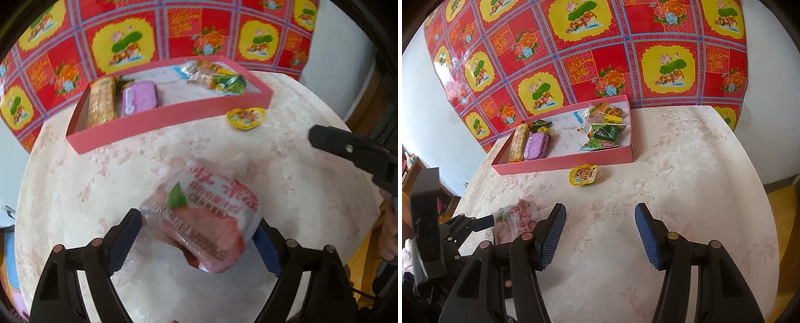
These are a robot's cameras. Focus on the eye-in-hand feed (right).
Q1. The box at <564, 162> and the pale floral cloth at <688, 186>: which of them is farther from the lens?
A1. The farther one is the box.

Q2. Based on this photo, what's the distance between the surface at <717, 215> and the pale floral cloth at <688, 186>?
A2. They're about 5 cm apart.

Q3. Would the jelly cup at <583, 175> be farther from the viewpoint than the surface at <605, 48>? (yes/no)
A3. No

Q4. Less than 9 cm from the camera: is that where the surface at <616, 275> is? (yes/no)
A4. No

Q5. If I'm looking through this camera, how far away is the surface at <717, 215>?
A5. About 13 cm.

